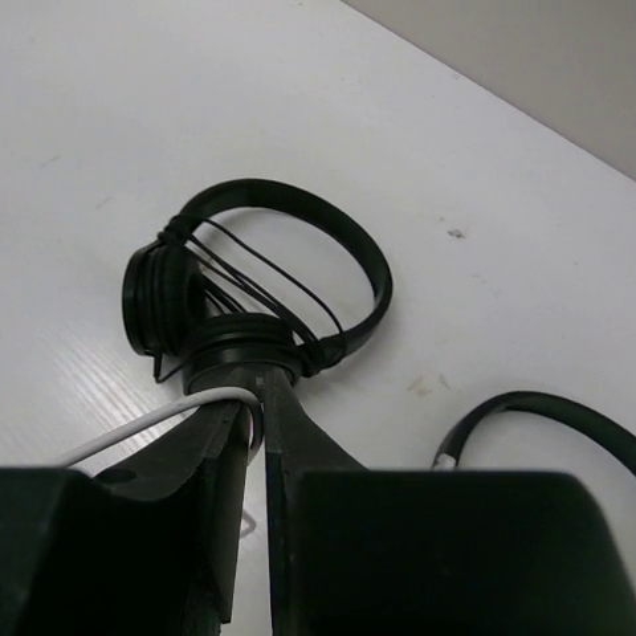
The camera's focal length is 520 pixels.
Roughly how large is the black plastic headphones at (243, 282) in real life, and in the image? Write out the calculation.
Actual span ~ 16.9 cm
Endpoints: (122, 294), (389, 269)
Apparent span = sqrt((389 - 122)**2 + (294 - 269)**2) = 268 px
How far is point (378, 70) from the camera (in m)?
0.464
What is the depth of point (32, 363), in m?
0.335
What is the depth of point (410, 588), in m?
0.029
